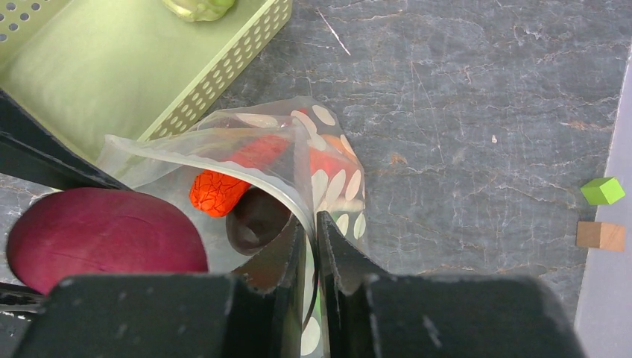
**Question:** Robot self-check: advance 0.07 m in gripper direction; still short of the green block? (yes/no)
**Answer:** yes

**Question:** How far must the jaws travel forward to reach the level of the pale green slotted basket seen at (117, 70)? Roughly is fine.
**Answer:** Looking down the gripper's axis, the fingertips are behind the pale green slotted basket by 0.23 m.

**Question:** Horizontally speaking, is the green block right of the tool tip? (yes/no)
**Answer:** yes

**Question:** Relative to where the hand is now, is the pale green slotted basket left or right?
**Answer:** From the hand's current position, the pale green slotted basket is to the left.

